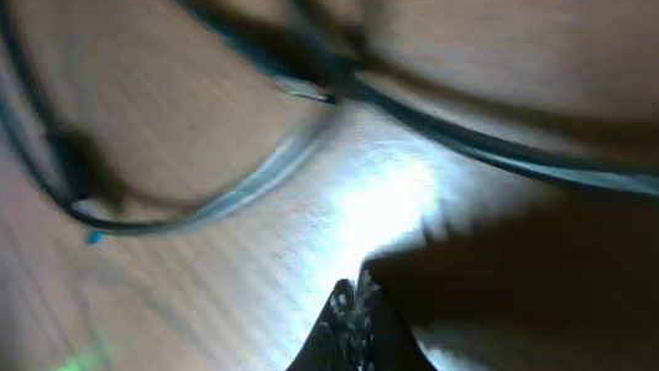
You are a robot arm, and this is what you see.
dist point <595, 278> to point <26, 250> (centimeters)? 22.3
At what distance from the camera does point <103, 161> appear (centimeters)? 14.5
What's the distance to point <265, 270> from the camera position (centimeters)? 11.4
whats closer to the camera point <324, 163> or point <595, 278> point <595, 278>
From where the camera stands, is point <299, 12> or point <26, 250> closer? point <299, 12>
How far back from the lens is point <254, 340> (centimeters)? 12.3
Kindly provide the distance between point <265, 270> and point <324, 163>. Give it in centimeters. 3.8
